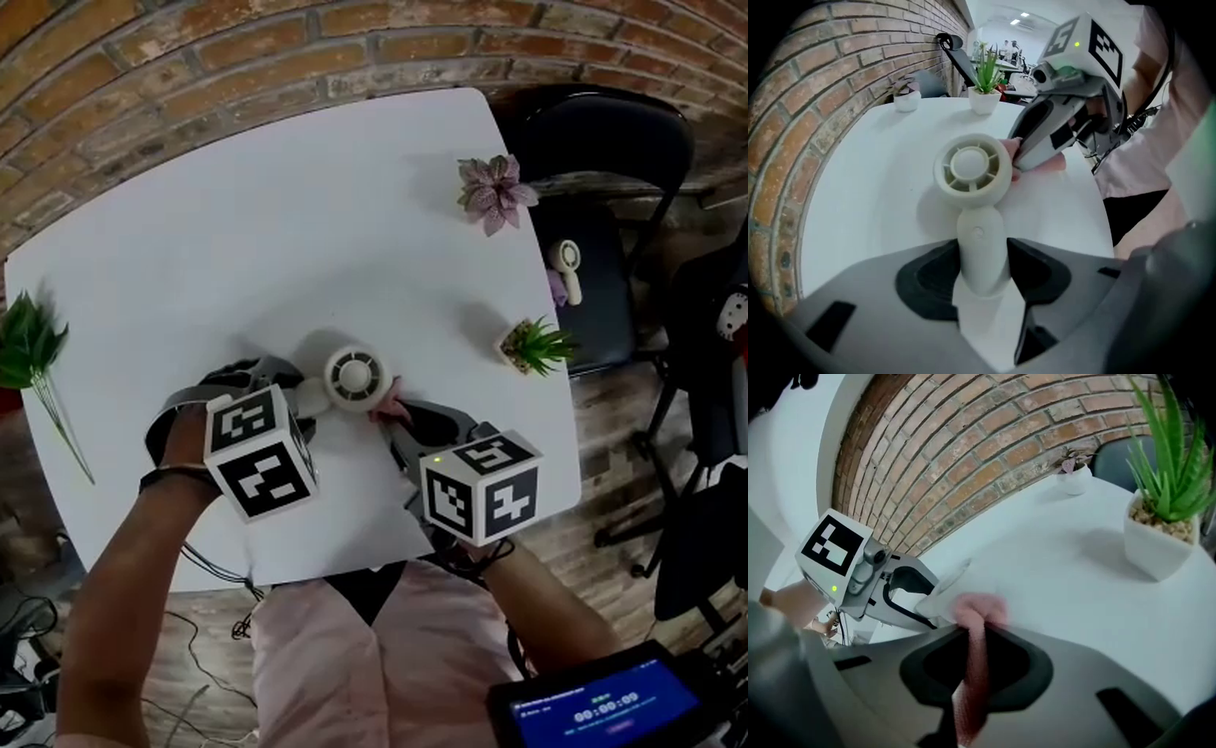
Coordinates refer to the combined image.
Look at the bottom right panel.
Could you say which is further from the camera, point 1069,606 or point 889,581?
point 889,581

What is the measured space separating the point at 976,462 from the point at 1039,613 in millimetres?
404

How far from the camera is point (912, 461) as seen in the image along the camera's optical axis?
0.981ft

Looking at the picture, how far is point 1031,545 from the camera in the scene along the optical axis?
0.510 ft

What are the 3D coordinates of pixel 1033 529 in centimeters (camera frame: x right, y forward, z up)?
(8.0, 17.6, 4.9)

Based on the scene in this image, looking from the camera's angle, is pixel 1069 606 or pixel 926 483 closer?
pixel 1069 606

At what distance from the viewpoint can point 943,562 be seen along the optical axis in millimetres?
326

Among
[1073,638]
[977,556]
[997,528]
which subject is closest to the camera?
[1073,638]

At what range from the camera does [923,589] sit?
0.596 ft

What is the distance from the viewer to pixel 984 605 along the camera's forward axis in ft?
0.356

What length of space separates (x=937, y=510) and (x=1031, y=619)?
470mm

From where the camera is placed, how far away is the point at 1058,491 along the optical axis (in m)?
0.201

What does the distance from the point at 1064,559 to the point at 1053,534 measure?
0.156 ft

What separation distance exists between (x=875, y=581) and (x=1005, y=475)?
15.83 inches

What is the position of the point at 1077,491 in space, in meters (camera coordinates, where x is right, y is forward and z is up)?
(0.157, 0.150, 0.115)

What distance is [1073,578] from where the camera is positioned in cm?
9.2

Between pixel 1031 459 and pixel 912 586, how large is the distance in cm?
43.4

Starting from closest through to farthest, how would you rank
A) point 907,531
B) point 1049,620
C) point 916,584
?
point 1049,620 → point 916,584 → point 907,531

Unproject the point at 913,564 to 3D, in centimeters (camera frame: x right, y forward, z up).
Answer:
(-10.6, 16.8, -0.5)

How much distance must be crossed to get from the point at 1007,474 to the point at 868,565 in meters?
0.397

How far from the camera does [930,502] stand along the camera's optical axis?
405mm

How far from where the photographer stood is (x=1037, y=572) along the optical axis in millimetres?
122
